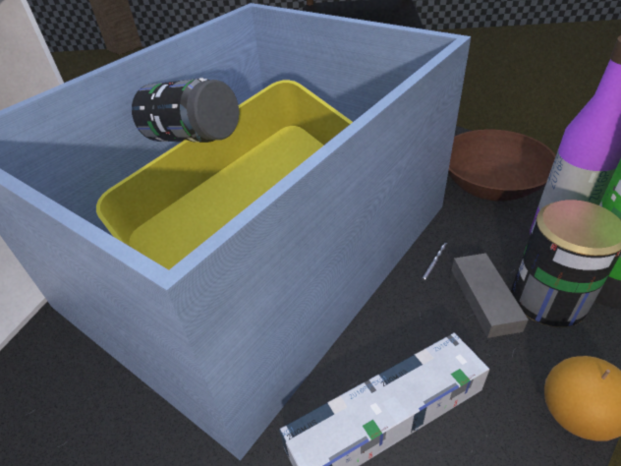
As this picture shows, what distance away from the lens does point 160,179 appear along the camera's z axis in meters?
0.47

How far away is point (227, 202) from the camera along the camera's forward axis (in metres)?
0.49

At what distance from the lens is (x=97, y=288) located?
32.4 cm

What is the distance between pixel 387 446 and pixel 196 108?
34.2 cm

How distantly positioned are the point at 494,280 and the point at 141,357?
358 mm

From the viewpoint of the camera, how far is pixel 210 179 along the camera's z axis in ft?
1.69

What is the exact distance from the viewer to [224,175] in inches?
20.27

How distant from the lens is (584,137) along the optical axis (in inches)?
17.52

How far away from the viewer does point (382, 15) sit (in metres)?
1.69

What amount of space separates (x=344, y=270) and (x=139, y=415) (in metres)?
0.23

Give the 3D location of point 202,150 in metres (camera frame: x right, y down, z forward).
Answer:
(-0.115, -0.087, 0.481)

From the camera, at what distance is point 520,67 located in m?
2.35

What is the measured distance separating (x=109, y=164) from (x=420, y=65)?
1.188 feet

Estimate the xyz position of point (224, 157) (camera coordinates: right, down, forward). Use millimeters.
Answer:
(-97, -85, 510)

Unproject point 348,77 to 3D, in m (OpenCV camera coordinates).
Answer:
(0.047, -0.194, 0.566)

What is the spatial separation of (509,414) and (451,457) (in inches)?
2.67

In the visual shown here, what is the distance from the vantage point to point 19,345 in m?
0.48
